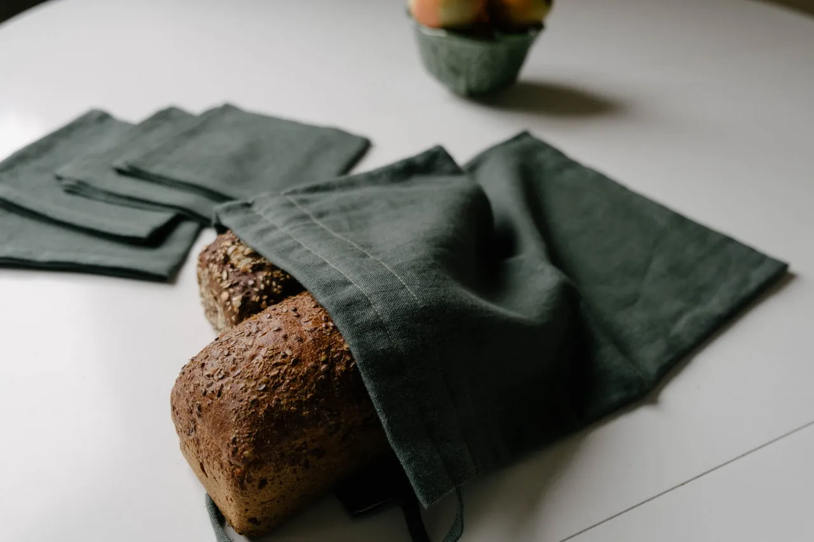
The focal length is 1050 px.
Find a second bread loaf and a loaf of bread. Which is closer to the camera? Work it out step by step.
Second bread loaf: pixel (238, 281), depth: about 71.5 cm
Loaf of bread: pixel (273, 413), depth: about 61.7 cm
Depths: 61.7 < 71.5
Closer to the camera: loaf of bread
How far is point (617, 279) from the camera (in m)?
0.804
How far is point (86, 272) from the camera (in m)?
0.835
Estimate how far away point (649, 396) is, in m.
0.728
